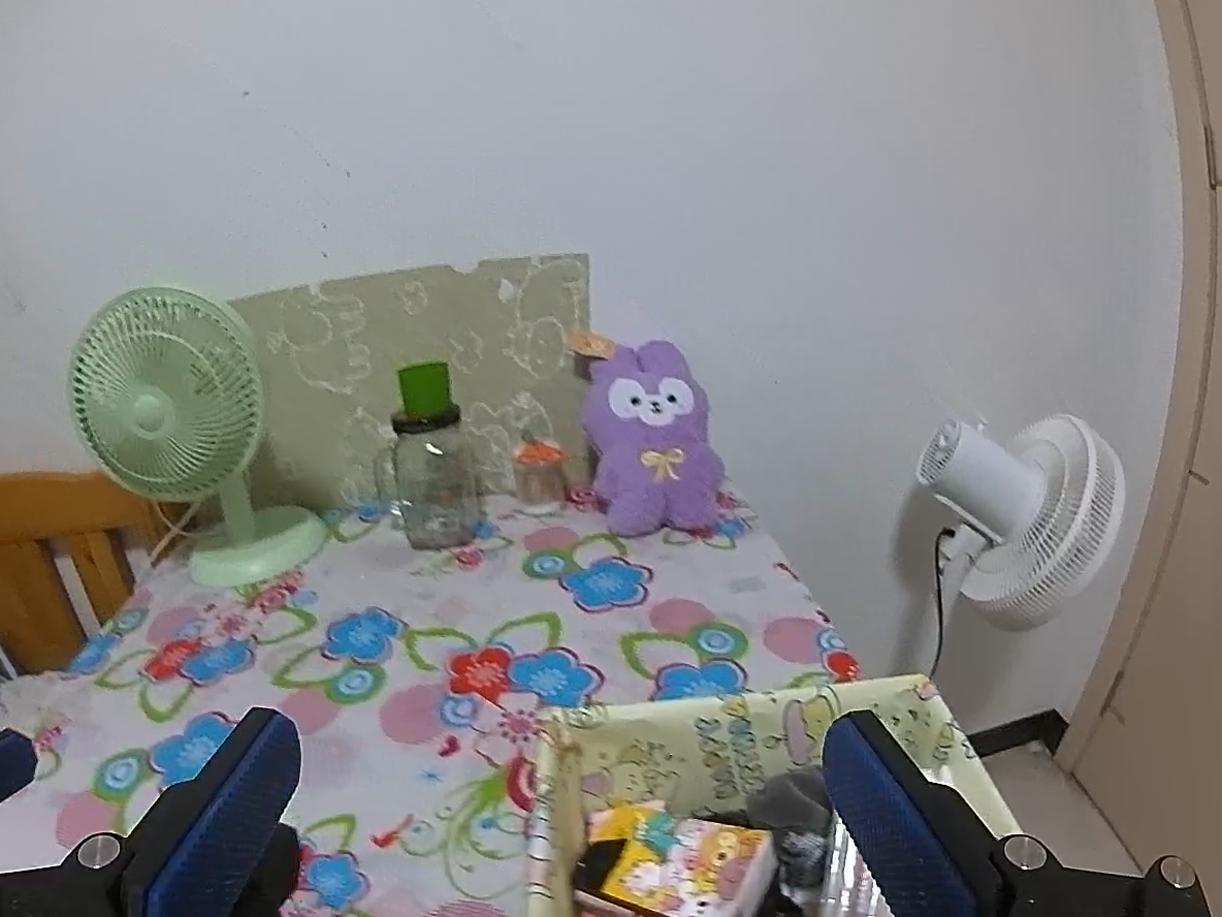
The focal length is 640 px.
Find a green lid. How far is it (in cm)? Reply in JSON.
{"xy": [425, 389], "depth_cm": 60.1}
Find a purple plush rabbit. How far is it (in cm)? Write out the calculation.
Position in the image: (653, 447)
Endpoints: (592, 450), (709, 432)
Size in the image = √((709 − 592)² + (450 − 432)²) = 118 px
Physical size ≈ 12.7 cm
Distance = focal length × physical size ÷ size in the image = 640 × 12.7 ÷ 118 = 68.9 cm
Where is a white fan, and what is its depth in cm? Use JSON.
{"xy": [1030, 519], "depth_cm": 61.1}
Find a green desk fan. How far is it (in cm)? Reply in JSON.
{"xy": [168, 416], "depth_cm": 49.0}
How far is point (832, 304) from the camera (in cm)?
70.2
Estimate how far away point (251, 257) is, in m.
0.640
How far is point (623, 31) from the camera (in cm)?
55.1
